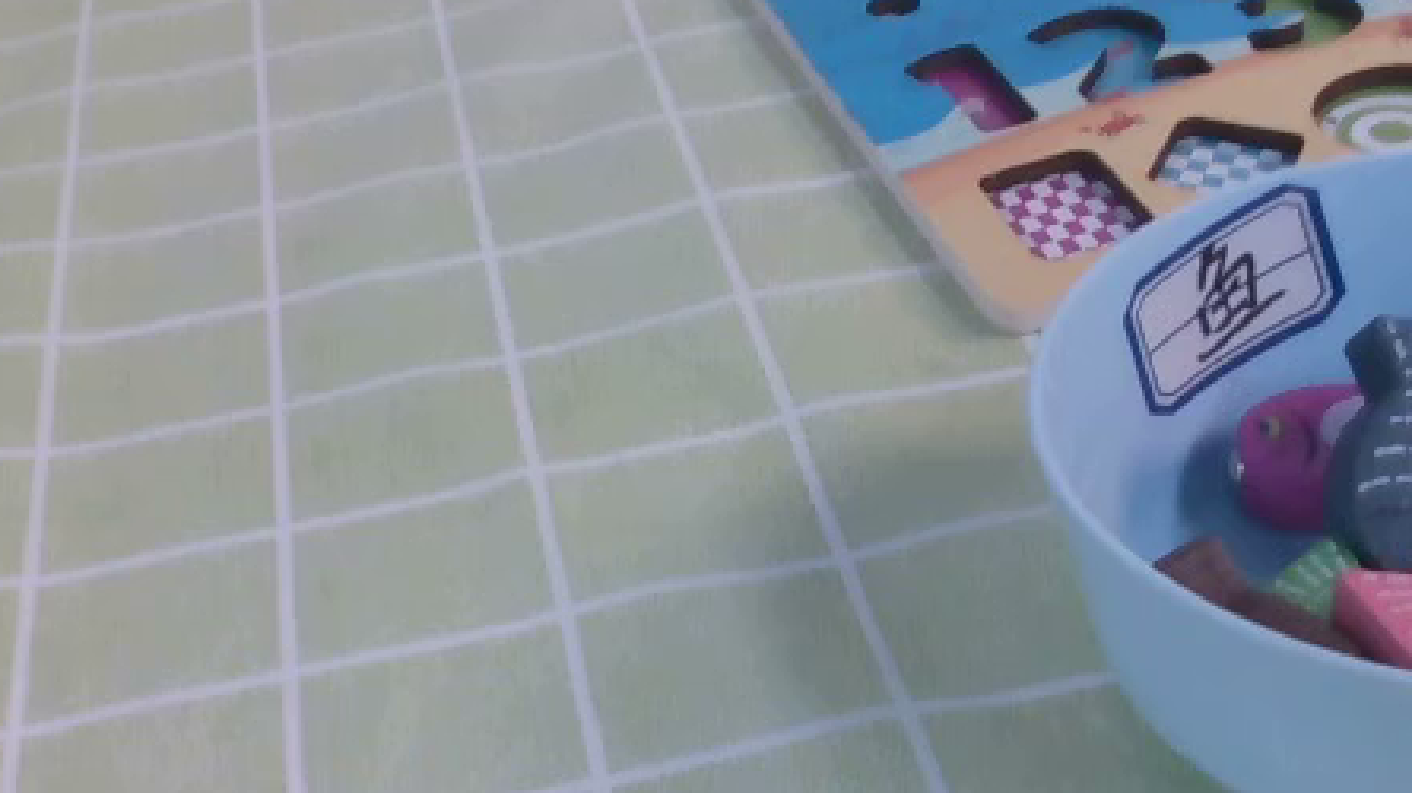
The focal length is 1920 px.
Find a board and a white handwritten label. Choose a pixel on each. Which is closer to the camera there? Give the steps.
Board: pixel (1093, 39), depth ≈ 44.1 cm
White handwritten label: pixel (1254, 277), depth ≈ 31.6 cm
Comparison: 31.6 < 44.1
Answer: white handwritten label
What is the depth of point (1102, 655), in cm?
30.7
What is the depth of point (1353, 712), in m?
0.24
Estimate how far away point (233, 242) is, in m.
0.45
